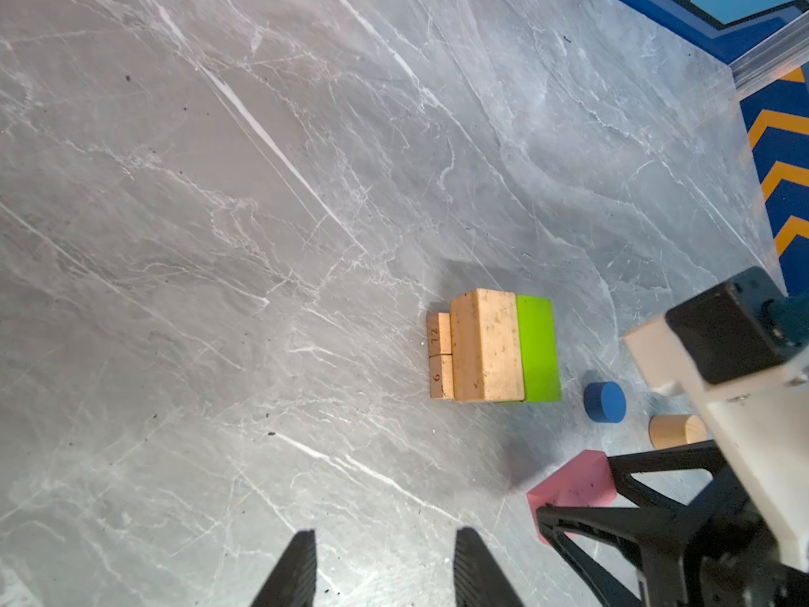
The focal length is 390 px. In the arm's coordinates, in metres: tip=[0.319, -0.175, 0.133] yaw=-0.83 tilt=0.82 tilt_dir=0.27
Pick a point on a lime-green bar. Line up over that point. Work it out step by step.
Lime-green bar: at (534, 308)
Where the gripper would land: (278, 491)
Gap right in the image ≈ 0.139 m
Gap up in the image ≈ 0.096 m
Image right, in the arm's axes = (cos(yaw), sin(yaw)) = (cos(-0.83), sin(-0.83)) = (0.675, -0.738)
Image up, in the arm's axes = (-sin(yaw), cos(yaw)) = (0.738, 0.675)
Move = gap right * image right + gap up * image up = 0.139 * (0.675, -0.738) + 0.096 * (0.738, 0.675) = (0.165, -0.038) m
Goal = tip + move = (0.319, -0.175) + (0.165, -0.038) = (0.484, -0.213) m
Distance to move = sqrt(0.165^2 + (-0.038)^2) = 0.169 m
Lined up already (within 0.02 m)? 0.169 >= 0.02, so no
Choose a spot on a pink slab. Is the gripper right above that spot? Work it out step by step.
Pink slab: at (580, 484)
Where the gripper would land: (278, 491)
Gap right in the image ≈ 0.172 m
Gap up in the image ≈ -0.002 m
Image right, in the arm's axes = (cos(yaw), sin(yaw)) = (cos(-0.83), sin(-0.83)) = (0.675, -0.738)
Image up, in the arm's axes = (-sin(yaw), cos(yaw)) = (0.738, 0.675)
Move = gap right * image right + gap up * image up = 0.172 * (0.675, -0.738) + (-0.002) * (0.738, 0.675) = (0.115, -0.128) m
Goal = tip + move = (0.319, -0.175) + (0.115, -0.128) = (0.434, -0.303) m
Distance to move = sqrt(0.115^2 + (-0.128)^2) = 0.172 m
Lined up (within 0.02 m)? 0.172 >= 0.02, so no
